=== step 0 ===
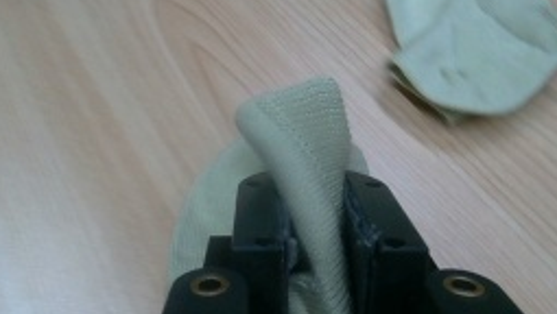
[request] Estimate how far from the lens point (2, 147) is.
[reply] It's roughly 18.6 cm from the lens.
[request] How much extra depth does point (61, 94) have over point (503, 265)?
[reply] Roughly 3.6 cm.
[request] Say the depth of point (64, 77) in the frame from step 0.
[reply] Somewhere near 20.9 cm.
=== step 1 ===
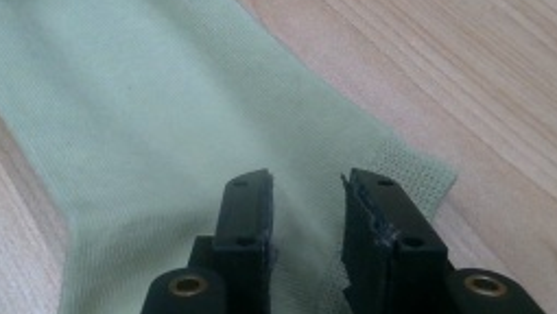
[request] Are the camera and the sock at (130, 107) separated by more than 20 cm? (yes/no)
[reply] No.
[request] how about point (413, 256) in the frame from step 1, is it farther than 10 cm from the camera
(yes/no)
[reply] No.
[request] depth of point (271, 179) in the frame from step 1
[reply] I'd say 9.5 cm.
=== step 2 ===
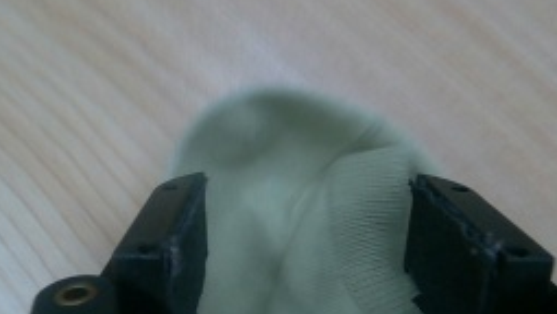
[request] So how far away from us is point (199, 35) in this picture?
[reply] 15.3 cm from the camera.
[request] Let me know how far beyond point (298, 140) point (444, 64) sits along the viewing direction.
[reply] That's about 3.8 cm.
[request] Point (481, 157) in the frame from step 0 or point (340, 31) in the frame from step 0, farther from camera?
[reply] That would be point (340, 31) in the frame from step 0.
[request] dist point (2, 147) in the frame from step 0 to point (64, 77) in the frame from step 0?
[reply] Close to 4.2 cm.
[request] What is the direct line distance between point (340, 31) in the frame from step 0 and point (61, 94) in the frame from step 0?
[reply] Roughly 13.0 cm.
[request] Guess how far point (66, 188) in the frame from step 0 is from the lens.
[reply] It's roughly 17.6 cm from the lens.
